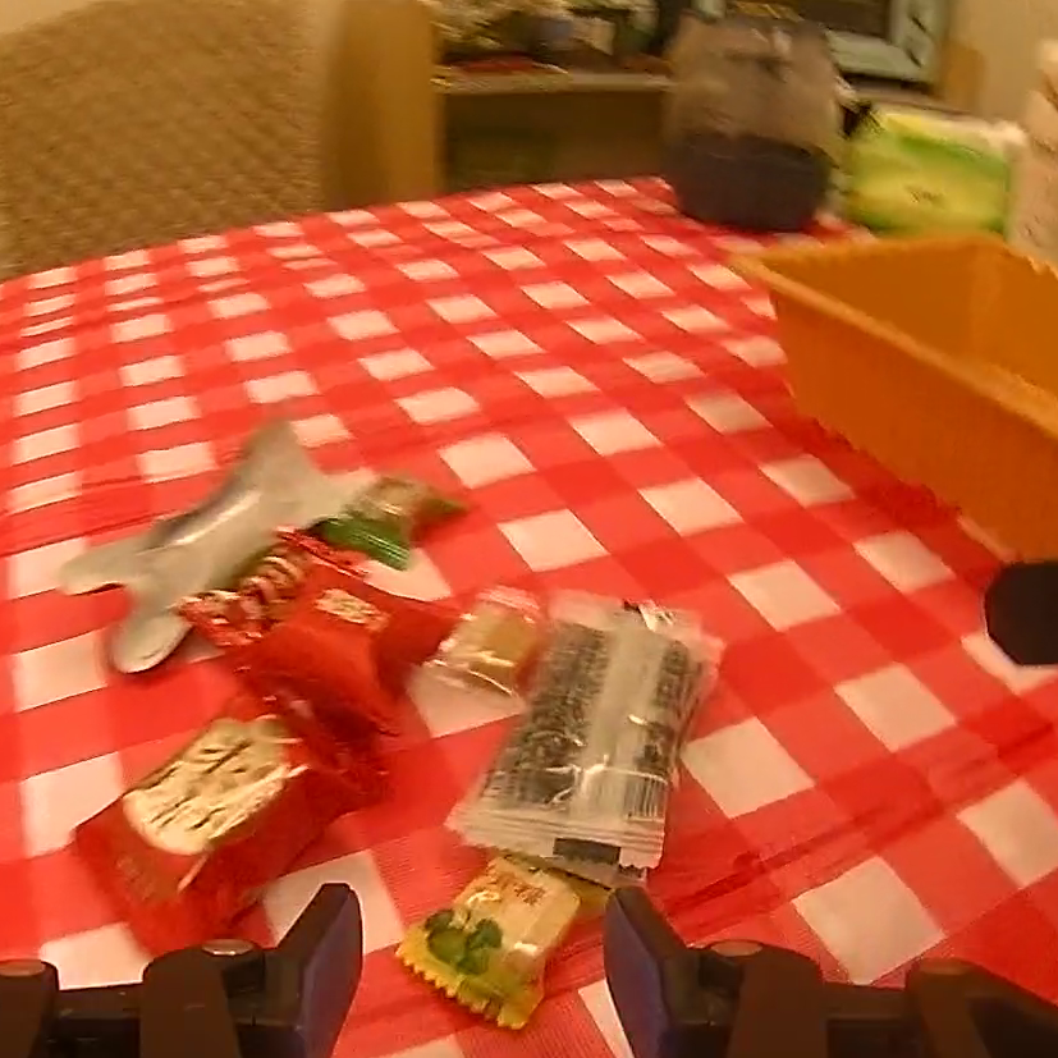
Measured across, the red wrapper at (x=188, y=848) comes to 3.5 centimetres.
